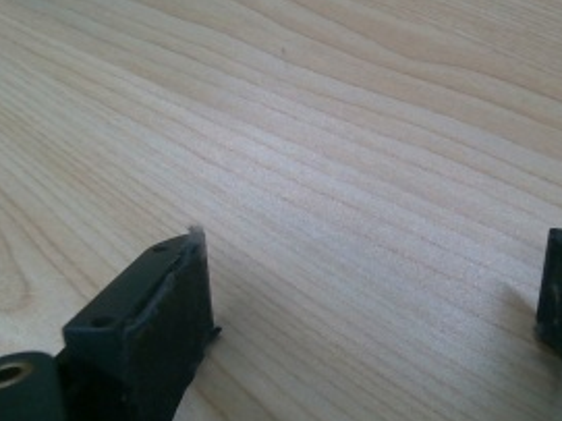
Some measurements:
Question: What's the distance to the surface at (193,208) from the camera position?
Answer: around 16.4 centimetres

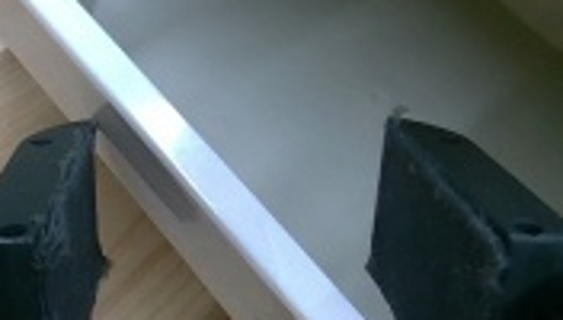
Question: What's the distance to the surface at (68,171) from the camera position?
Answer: around 8.9 centimetres

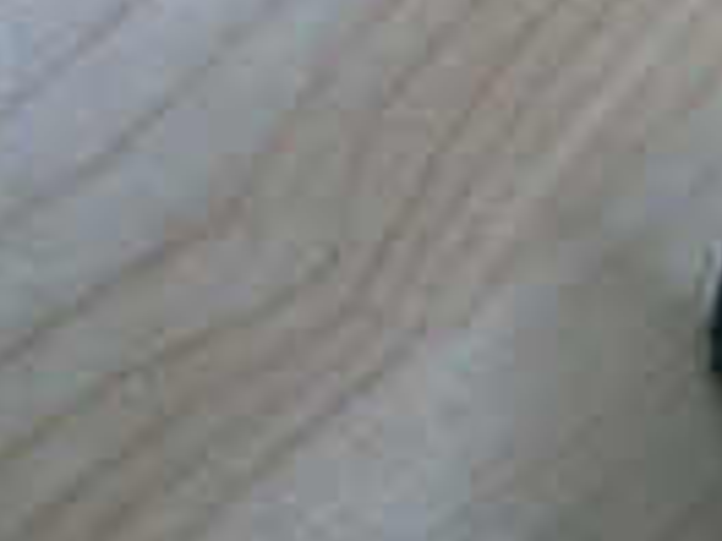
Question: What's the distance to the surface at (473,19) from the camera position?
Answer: around 11.3 centimetres

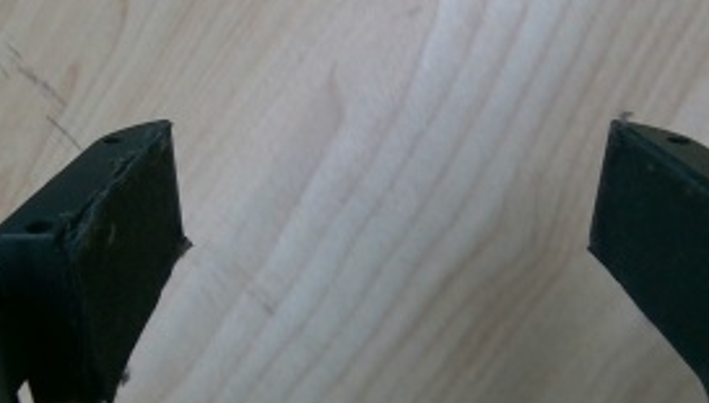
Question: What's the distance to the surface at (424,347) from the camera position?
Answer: around 14.6 centimetres

